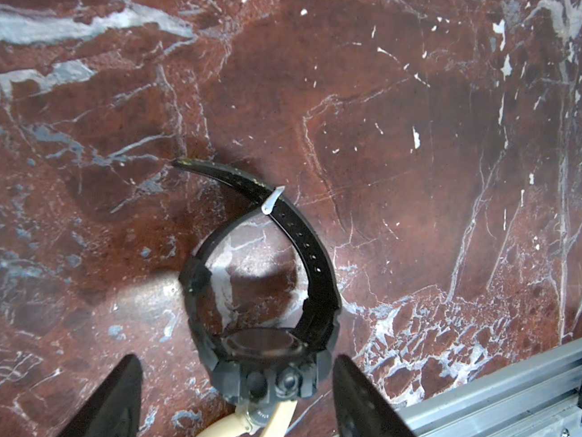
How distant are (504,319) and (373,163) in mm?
183

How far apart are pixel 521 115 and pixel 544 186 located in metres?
0.061

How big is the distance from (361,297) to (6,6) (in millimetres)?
217

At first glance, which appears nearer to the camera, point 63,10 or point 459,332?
point 63,10

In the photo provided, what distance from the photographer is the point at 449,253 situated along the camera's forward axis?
230 millimetres

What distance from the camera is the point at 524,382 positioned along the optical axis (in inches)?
12.16

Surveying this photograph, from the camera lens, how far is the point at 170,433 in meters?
0.158

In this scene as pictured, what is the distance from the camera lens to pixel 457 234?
0.754ft

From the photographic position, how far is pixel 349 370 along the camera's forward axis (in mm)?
91

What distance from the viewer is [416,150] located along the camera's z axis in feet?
0.646

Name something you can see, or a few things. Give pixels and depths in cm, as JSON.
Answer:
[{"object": "black watch", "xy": [261, 368], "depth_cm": 12.0}]

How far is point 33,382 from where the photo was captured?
121 mm

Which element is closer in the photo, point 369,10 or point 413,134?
point 369,10

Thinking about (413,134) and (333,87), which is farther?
(413,134)

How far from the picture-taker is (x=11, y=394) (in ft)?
0.386

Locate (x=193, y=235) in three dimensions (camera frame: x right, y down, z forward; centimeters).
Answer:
(-4.8, 0.8, 14.1)

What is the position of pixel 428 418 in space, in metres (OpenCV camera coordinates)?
(0.101, 0.141, 0.258)

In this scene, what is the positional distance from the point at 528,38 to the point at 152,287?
27.6 cm
